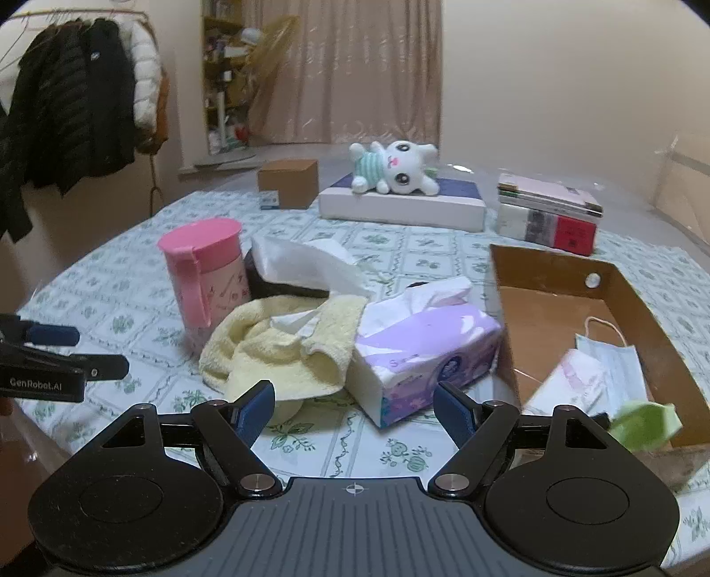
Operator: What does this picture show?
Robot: A robot gripper faces a table with a patterned cloth, holding boxes, a pink pitcher-like container, a cream cloth and a plush toy, with jackets hanging on a rack to the left.
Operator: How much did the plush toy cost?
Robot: I can't tell the plush toy's price from the photo.
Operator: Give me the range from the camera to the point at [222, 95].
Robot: Depth: 154.2 centimetres.
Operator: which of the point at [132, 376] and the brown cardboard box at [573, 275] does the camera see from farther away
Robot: Probably the brown cardboard box at [573, 275].
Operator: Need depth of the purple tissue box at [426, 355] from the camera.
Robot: It's 24.9 centimetres away.
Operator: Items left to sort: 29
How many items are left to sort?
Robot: 29 items
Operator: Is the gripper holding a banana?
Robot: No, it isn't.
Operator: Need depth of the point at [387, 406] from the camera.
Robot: The depth is 24.5 centimetres.
